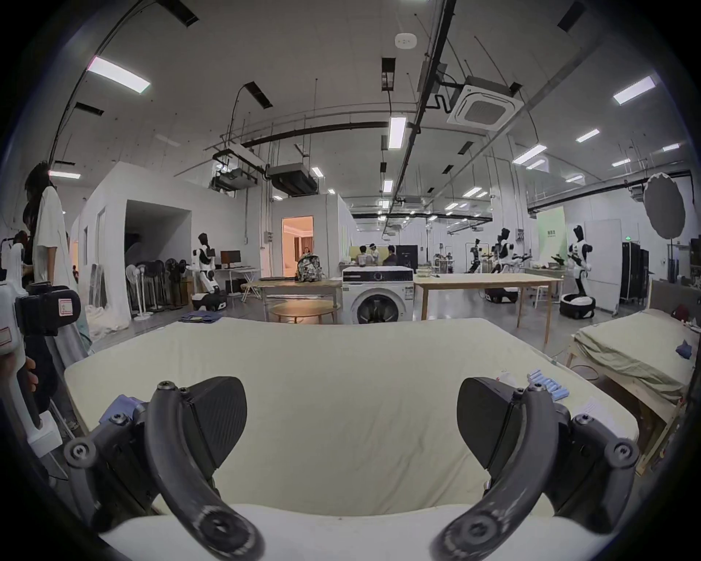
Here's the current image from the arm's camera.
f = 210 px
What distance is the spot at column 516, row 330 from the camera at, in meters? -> About 2.137 m from the camera.
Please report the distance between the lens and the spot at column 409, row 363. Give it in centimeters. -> 71.2 cm or so.
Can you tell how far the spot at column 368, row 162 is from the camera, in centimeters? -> About 786.6 cm from the camera.
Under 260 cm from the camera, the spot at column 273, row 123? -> No
